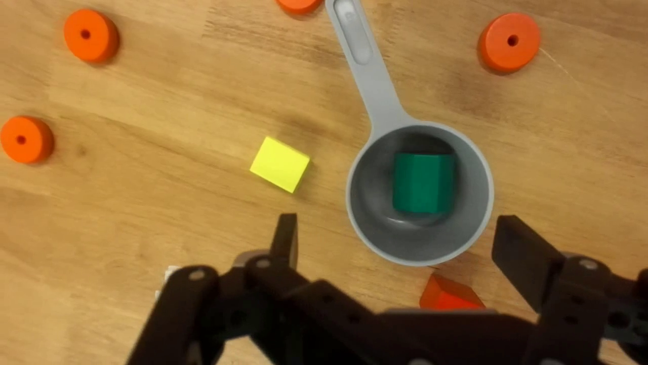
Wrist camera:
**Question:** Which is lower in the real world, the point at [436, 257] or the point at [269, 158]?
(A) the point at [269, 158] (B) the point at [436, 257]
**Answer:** A

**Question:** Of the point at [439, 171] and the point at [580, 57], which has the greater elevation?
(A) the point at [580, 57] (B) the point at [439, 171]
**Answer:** B

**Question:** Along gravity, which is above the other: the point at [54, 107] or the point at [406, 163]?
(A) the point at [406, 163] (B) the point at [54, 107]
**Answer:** A

